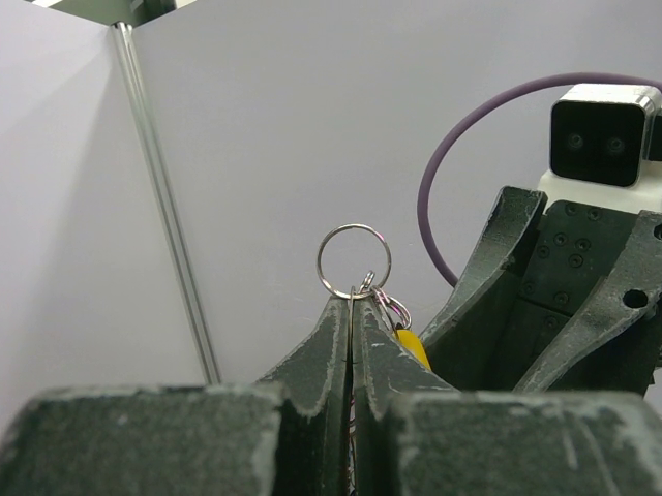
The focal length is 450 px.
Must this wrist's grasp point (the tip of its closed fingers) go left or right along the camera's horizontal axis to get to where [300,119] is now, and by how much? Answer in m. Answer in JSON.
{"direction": "left", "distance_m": 0.065}

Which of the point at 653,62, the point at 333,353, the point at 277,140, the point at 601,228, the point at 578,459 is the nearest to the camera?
the point at 578,459

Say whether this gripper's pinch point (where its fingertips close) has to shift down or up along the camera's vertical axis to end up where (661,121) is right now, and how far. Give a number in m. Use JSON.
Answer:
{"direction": "up", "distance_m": 0.073}

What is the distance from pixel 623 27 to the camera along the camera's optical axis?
63.9 centimetres

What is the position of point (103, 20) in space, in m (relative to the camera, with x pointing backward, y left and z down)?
(-1.048, 0.518, -0.522)

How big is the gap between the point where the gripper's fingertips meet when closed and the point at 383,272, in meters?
0.721

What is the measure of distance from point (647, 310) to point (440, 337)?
0.241 ft

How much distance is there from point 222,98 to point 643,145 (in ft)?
2.799

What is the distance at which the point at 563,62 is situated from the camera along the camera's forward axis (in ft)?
2.225

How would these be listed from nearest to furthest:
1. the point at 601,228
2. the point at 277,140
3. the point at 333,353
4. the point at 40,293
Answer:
the point at 333,353 → the point at 601,228 → the point at 40,293 → the point at 277,140

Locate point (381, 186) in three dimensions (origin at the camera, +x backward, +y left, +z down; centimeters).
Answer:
(-83.0, -9.4, -11.4)

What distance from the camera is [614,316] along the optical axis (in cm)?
14.9

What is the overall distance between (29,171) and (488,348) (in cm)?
82.8

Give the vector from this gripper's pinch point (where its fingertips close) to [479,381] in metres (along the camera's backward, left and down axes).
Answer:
(-0.041, -0.057, 0.039)

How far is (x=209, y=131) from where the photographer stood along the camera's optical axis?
37.25 inches

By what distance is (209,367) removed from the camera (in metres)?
1.054

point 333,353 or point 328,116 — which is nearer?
point 333,353

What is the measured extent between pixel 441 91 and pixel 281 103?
1.006ft

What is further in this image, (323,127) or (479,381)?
(323,127)

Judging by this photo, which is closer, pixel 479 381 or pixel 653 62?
pixel 479 381

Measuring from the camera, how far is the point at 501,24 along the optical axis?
27.58 inches

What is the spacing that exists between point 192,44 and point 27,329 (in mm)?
608

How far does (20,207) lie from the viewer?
0.745 metres

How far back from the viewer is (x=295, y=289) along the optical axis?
0.944 meters

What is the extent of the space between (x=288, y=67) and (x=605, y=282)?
800 millimetres

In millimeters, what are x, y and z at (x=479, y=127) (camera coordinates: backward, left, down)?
(-742, -252, -204)

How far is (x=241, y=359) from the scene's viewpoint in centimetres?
103.1
